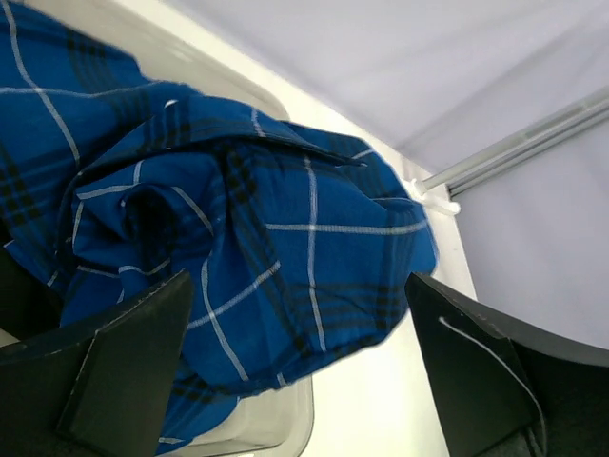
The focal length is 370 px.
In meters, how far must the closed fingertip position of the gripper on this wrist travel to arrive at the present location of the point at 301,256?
0.081

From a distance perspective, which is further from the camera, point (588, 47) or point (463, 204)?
point (463, 204)

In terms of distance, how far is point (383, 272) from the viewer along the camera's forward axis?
0.233 metres

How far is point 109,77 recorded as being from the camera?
313mm

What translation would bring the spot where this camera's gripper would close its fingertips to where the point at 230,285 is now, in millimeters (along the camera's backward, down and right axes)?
(-76, 13, -44)

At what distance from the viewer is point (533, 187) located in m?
0.928

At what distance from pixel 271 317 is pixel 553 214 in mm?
895

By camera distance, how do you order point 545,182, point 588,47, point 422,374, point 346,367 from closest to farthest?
1. point 346,367
2. point 422,374
3. point 588,47
4. point 545,182

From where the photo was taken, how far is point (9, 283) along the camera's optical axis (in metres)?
0.239

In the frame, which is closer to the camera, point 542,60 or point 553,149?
point 542,60

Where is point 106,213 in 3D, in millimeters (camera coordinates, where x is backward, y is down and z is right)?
(-232, -11, -126)

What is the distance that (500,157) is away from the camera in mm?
989

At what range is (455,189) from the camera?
3.590 ft

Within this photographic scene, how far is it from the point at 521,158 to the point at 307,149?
93.3 centimetres

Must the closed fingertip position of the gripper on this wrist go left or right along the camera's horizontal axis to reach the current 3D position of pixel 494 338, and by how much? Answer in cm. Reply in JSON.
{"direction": "right", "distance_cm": 4.4}

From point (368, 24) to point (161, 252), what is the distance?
23.16 inches

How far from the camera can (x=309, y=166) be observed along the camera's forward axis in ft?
0.770

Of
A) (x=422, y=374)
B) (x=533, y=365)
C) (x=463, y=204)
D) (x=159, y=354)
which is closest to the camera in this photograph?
(x=533, y=365)

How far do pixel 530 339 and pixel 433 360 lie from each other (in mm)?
45

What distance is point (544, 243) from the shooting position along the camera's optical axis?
86.9 centimetres

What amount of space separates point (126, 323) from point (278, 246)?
0.454 ft

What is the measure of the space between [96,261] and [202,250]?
71mm

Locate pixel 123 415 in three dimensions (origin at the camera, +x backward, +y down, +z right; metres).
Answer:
(-0.092, 0.046, -0.046)

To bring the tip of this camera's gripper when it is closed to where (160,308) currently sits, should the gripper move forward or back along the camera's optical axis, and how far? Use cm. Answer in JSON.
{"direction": "back", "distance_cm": 3.5}

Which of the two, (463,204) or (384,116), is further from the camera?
(463,204)

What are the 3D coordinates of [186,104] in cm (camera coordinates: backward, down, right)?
(-23.8, -8.2, -7.7)

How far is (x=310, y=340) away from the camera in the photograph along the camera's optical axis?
0.726 ft
